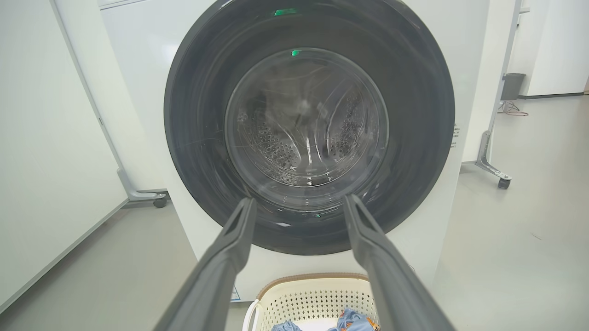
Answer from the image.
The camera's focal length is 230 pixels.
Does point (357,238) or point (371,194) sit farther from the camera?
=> point (371,194)
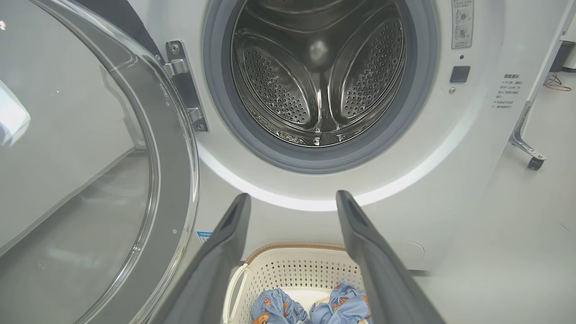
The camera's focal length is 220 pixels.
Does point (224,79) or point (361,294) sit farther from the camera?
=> point (361,294)
